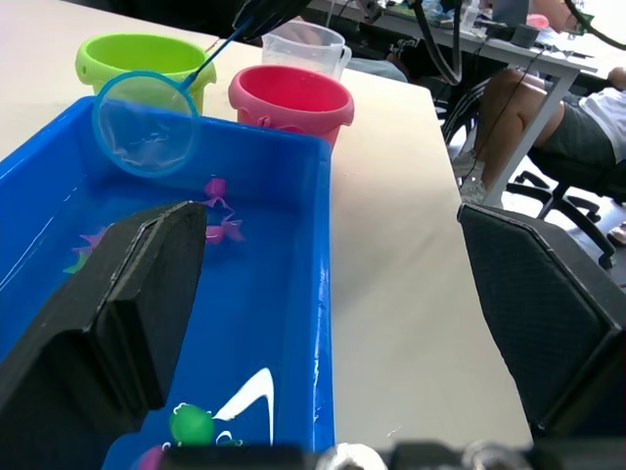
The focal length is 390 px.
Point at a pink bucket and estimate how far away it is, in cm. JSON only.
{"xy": [300, 102], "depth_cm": 40.4}
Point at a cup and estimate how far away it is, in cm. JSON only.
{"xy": [331, 58], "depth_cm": 47.6}
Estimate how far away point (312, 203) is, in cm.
26.0
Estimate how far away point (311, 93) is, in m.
0.399
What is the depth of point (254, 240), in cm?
29.9
